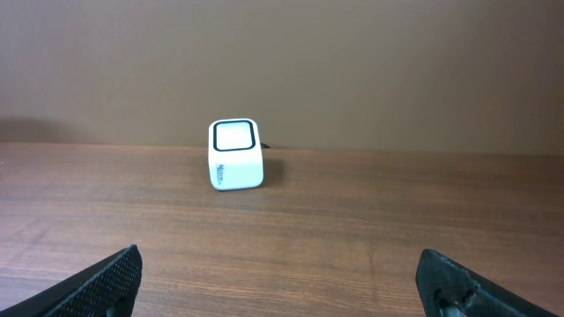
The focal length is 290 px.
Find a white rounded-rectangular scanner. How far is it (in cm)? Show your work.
Position in the image: (233, 144)
Opposite edges: (208, 156), (261, 151)
Size in pixels = sqrt((261 - 208)**2 + (156 - 151)**2) = 53 px
Real size ~ 9.0 cm
Distance = focal length * real size / size in pixels = 290 * 9.0 / 53 = 49.2 cm
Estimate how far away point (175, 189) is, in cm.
49.9
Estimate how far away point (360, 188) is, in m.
0.485
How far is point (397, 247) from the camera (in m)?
0.359
